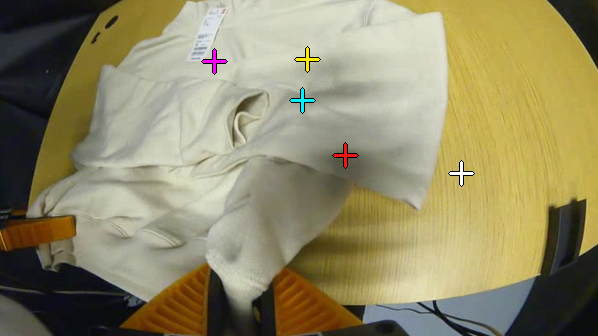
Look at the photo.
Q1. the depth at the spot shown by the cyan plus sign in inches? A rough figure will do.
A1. 10 inches

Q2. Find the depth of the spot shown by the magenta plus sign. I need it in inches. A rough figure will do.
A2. 13 inches

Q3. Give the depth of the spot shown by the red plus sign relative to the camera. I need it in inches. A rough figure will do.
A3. 9 inches

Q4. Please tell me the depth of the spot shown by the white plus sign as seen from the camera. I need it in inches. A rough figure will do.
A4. 9 inches

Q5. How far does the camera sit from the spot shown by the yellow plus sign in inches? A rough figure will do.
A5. 11 inches

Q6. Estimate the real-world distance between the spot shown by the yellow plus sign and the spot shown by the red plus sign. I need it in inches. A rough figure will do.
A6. 5 inches

